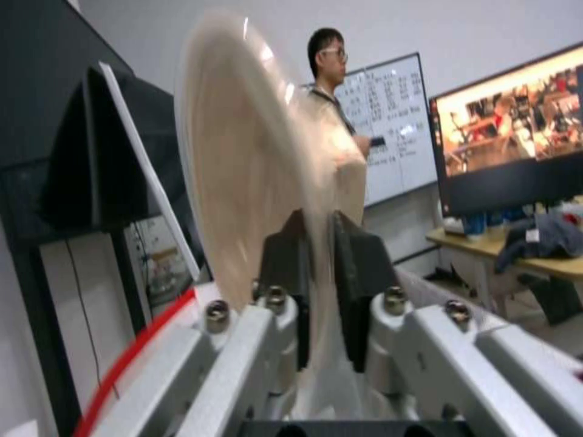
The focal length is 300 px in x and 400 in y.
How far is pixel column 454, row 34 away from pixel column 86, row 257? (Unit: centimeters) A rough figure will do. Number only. 307
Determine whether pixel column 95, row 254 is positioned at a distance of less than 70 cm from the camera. Nope
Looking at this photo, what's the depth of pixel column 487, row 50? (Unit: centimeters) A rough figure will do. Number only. 273
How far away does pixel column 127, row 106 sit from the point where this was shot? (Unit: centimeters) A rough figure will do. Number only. 103
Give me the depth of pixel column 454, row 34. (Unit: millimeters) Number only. 2674
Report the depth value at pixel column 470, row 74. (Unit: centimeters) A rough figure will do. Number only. 273
